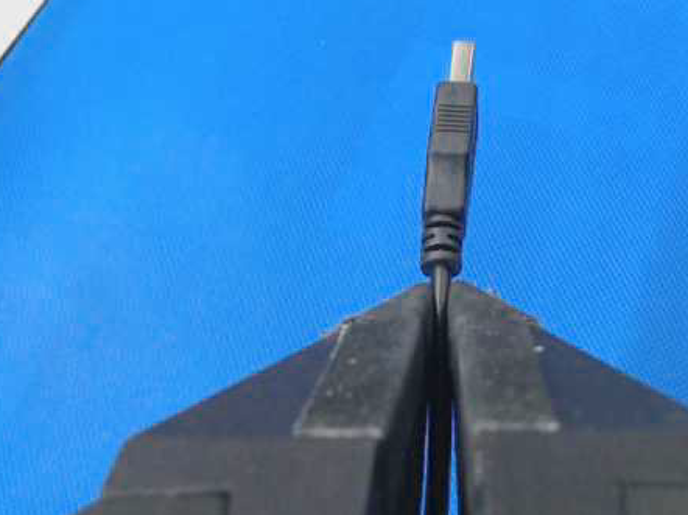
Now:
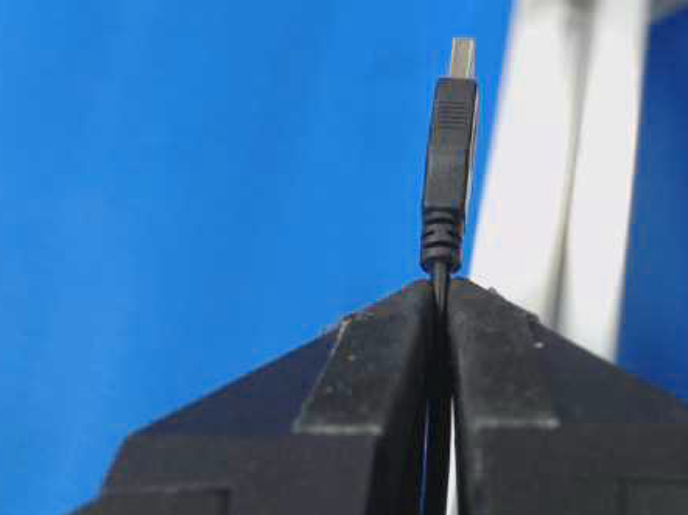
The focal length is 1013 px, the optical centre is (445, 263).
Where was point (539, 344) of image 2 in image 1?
on the gripper
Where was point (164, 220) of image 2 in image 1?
hidden
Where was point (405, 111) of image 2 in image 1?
out of view
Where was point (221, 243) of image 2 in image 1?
hidden
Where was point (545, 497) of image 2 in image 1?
on the gripper
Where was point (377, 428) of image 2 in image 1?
on the gripper
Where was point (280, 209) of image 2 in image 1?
out of view
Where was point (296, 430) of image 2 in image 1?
on the gripper
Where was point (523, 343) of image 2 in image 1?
on the gripper
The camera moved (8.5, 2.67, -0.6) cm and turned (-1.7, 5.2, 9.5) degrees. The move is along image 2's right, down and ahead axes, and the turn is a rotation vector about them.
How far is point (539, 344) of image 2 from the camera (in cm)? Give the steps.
Match in image 1: it moves with the camera, so can't triangulate
Estimated depth ≈ 11.8 cm
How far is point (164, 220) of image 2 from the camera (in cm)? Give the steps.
Match in image 1: hidden, so can't triangulate
Estimated depth ≈ 23.0 cm
